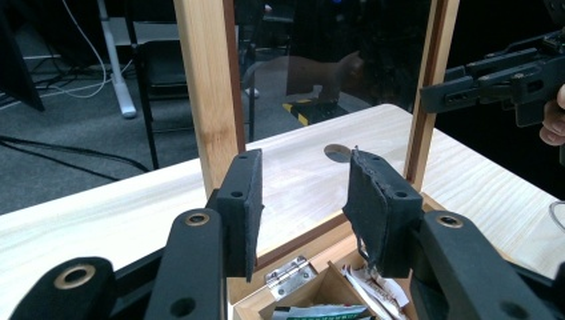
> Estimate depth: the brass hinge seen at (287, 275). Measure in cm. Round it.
21 cm.
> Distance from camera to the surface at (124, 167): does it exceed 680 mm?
Yes.
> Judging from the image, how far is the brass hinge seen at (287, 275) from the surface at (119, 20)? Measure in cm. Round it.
180 cm.
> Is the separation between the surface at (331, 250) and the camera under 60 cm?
Yes.
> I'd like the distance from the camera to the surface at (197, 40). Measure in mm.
131 mm.
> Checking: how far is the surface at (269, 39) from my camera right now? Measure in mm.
152 mm.
